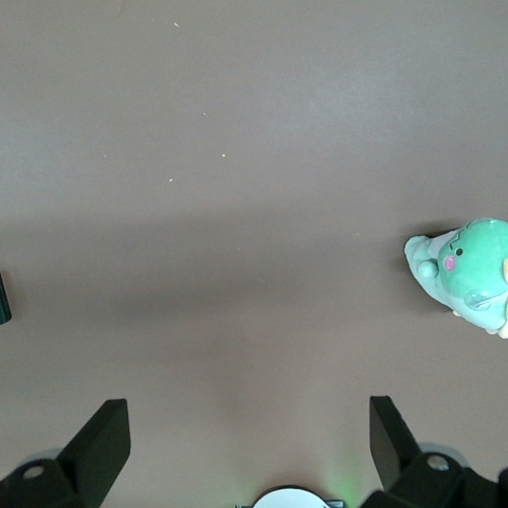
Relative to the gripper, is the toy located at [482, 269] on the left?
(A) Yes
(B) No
(B) No

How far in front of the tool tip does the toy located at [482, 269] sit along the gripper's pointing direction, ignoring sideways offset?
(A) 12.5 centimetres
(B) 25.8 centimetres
(B) 25.8 centimetres

